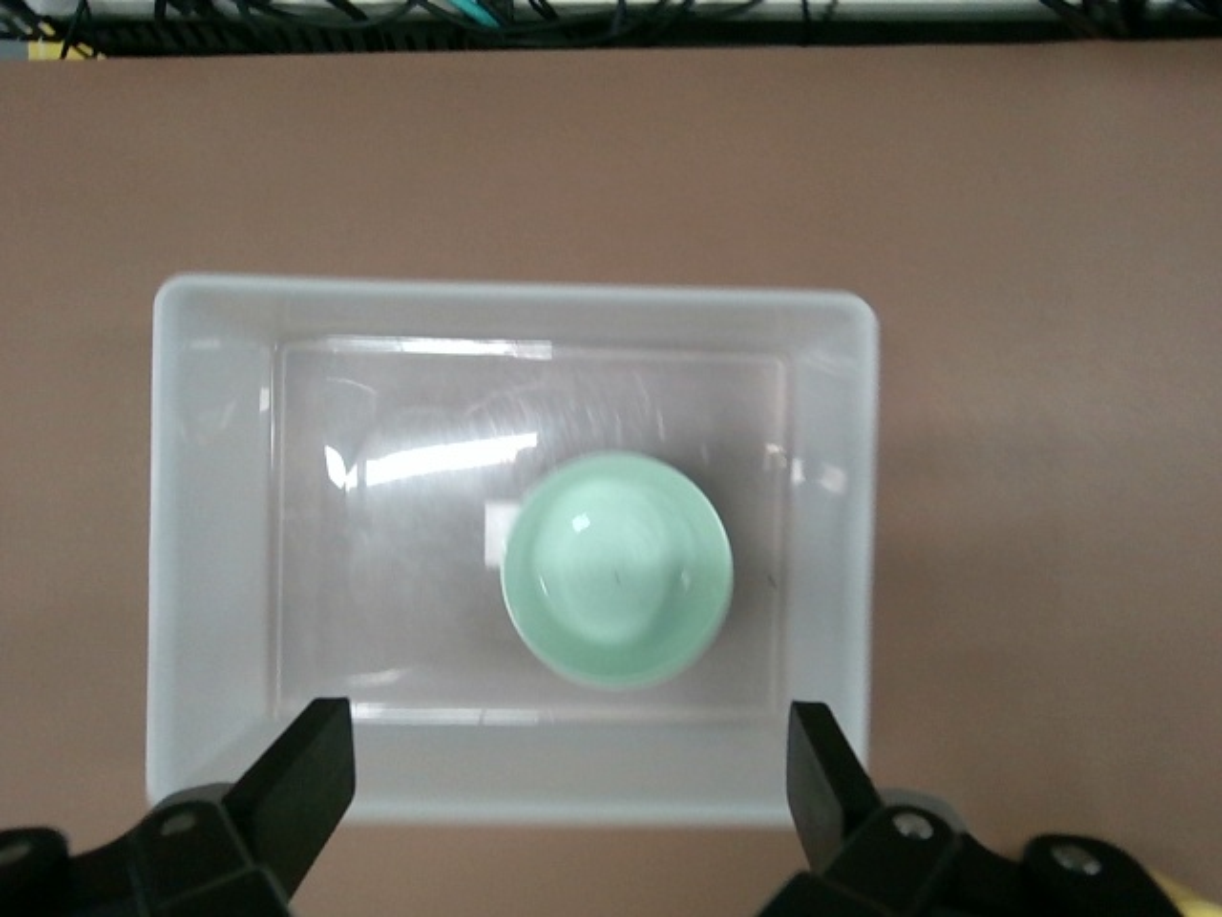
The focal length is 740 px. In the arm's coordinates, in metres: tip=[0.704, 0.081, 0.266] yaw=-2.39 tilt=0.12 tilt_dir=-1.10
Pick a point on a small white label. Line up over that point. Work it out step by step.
Small white label: at (501, 533)
Spot straight below the gripper: (585, 589)
Error right in the image ≈ -0.048 m
Error up in the image ≈ 0.032 m
Image right, in the arm's axes = (cos(yaw), sin(yaw)) = (cos(-2.39), sin(-2.39)) = (-0.731, -0.683)
Image up, in the arm's axes = (-sin(yaw), cos(yaw)) = (0.683, -0.731)
Move = error right × image right + error up × image up = -0.048 × (-0.731, -0.683) + 0.032 × (0.683, -0.731) = (0.057, 0.009) m
Goal = tip + move = (0.704, 0.081) + (0.057, 0.009) = (0.761, 0.090) m
Length of the move = √(0.057² + 0.009²) = 0.058 m
Lined up before moving (within 0.02 m)? 0.058 ≥ 0.02, so no
